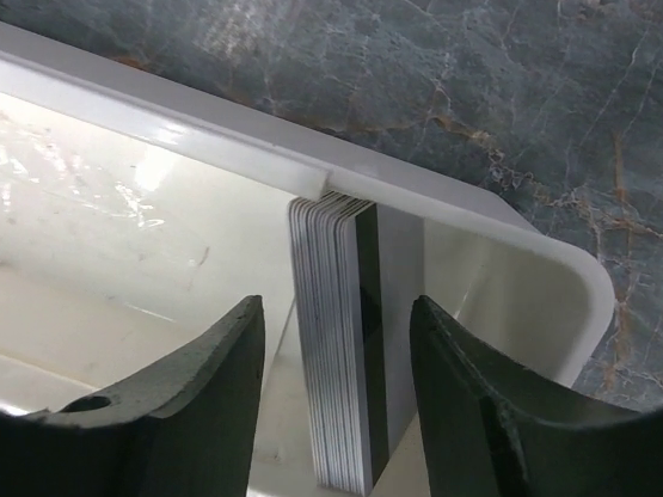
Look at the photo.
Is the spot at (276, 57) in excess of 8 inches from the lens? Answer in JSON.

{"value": false}

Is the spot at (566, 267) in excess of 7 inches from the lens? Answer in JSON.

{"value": false}

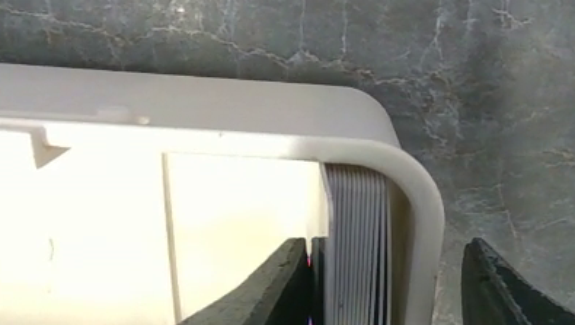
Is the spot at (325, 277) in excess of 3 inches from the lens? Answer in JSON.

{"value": true}

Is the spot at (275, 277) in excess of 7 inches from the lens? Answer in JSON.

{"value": false}

